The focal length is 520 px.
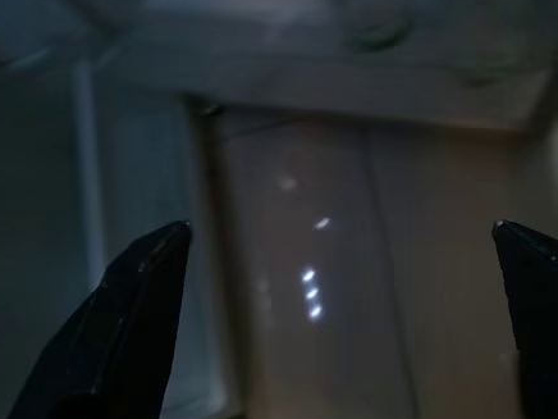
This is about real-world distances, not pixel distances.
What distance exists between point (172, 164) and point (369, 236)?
299 mm

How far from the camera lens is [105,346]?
2.94 inches

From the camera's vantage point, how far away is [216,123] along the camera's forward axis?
2.794 ft

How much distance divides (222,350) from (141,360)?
2.167 feet

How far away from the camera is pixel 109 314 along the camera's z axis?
0.261 ft

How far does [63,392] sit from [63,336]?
0.033 ft

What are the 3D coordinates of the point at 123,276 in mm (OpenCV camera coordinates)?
(-25, 11, 86)

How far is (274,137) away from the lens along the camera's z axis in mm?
818

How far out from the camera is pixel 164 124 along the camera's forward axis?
76.8 cm

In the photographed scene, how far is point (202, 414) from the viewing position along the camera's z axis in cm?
64.8

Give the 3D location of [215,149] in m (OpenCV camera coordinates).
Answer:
(-0.102, -0.098, 0.843)

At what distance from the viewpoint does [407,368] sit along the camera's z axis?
0.69 meters

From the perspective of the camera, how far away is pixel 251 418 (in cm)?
74.3

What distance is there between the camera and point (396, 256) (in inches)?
28.42

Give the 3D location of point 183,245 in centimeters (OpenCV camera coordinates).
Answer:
(-1.9, 0.7, 10.5)

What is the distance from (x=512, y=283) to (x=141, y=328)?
7.2 centimetres
